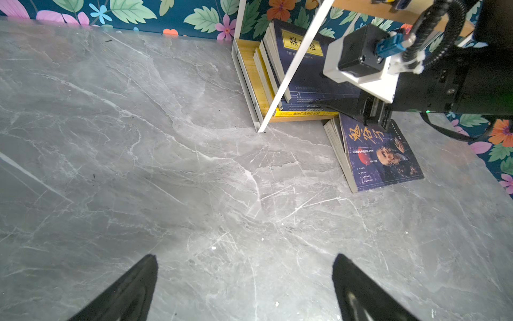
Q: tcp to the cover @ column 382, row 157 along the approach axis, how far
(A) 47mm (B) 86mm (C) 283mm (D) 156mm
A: (C)
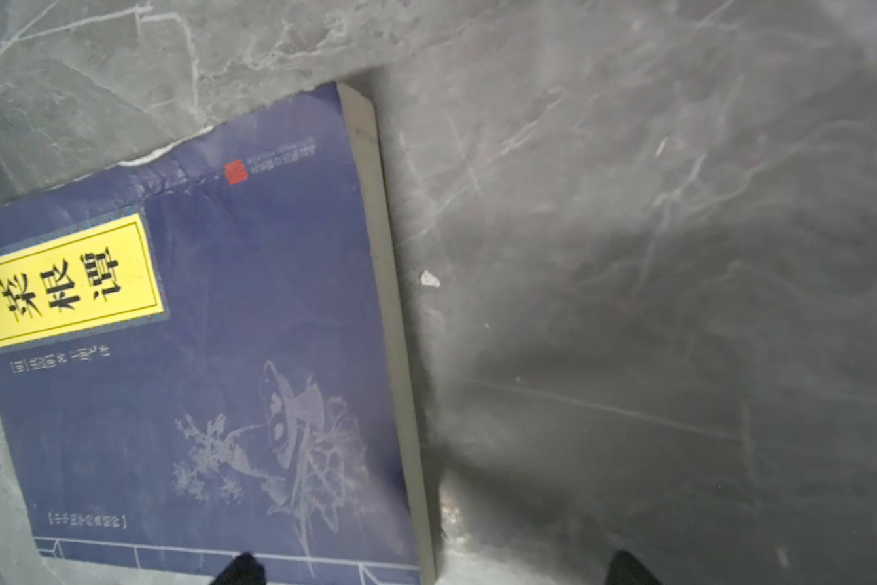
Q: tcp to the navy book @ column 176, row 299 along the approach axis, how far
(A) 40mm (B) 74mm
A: (B)
